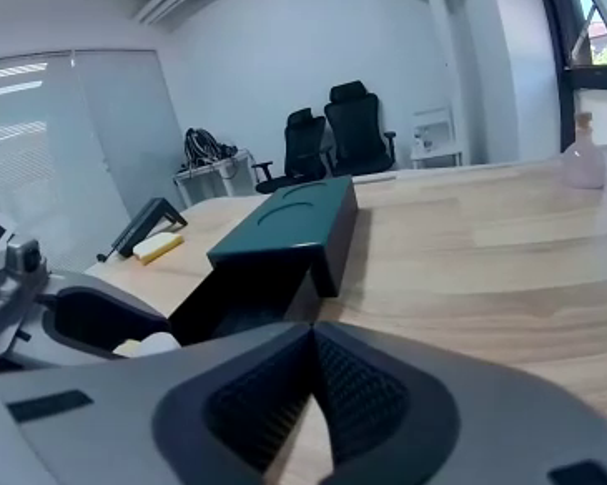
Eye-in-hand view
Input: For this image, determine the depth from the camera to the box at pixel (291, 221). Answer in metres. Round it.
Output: 0.31 m
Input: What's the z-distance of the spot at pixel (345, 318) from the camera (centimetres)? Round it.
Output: 24 cm
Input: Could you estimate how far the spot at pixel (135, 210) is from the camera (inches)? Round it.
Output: 97 in
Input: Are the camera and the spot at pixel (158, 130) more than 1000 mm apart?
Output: Yes
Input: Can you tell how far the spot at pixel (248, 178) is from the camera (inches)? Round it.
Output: 116 in
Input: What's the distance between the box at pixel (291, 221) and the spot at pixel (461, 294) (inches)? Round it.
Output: 8 in
